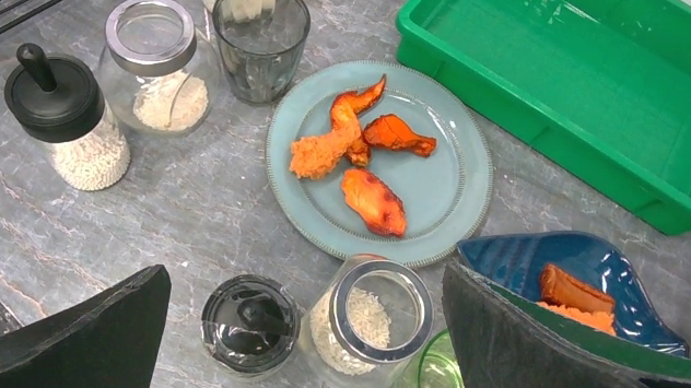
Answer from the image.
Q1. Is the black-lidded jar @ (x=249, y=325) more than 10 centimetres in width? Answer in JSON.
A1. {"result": false}

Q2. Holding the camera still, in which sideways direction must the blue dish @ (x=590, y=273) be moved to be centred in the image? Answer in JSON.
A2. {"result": "left"}

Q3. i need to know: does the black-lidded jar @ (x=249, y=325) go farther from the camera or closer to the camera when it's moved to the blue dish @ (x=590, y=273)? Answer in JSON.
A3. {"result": "farther"}

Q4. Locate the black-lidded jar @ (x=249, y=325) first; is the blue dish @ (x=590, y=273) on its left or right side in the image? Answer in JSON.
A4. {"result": "right"}

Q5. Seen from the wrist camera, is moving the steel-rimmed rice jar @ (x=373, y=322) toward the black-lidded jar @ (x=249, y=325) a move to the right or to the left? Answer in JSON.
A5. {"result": "left"}

